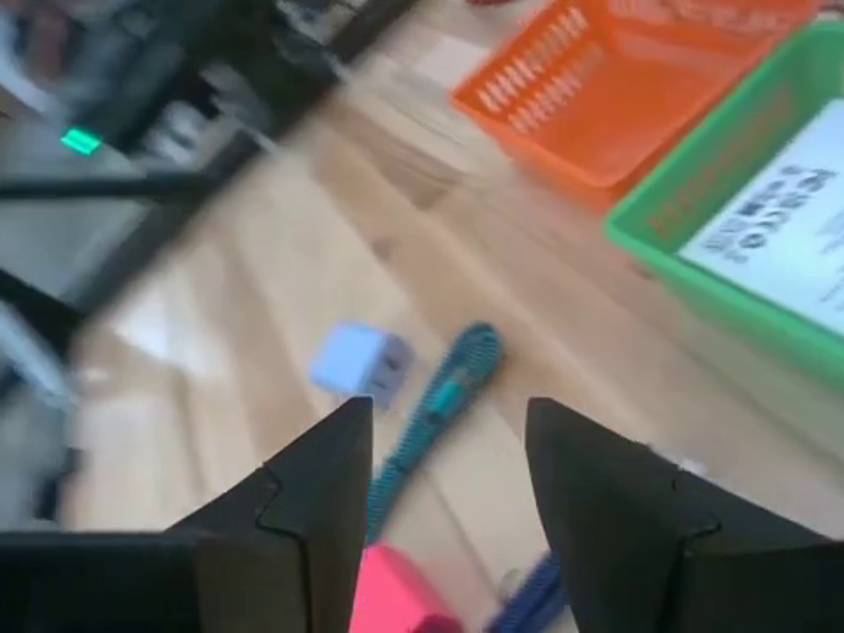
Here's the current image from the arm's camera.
<question>what in-plane offset gets the end effector aligned with the pink block in the wrist cam view
(in centimeters)</question>
<answer>Left: 1.1 cm, then down: 11.7 cm.</answer>
<question>The pink block: how far in front of the fingers, along the direction the hand points? (in centimeters)</question>
<answer>6.5 cm.</answer>
